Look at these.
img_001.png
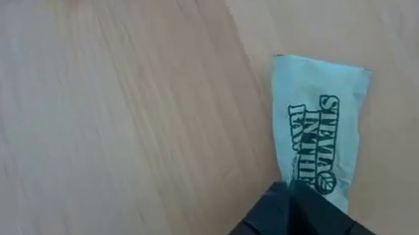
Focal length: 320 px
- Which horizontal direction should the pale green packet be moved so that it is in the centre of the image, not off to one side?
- Left
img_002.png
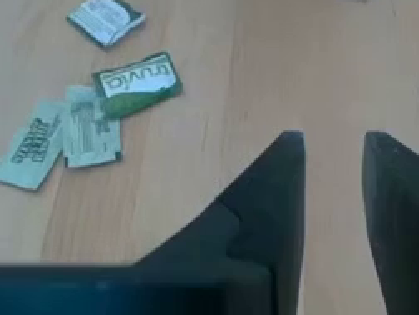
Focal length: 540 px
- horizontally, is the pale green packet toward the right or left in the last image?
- Left
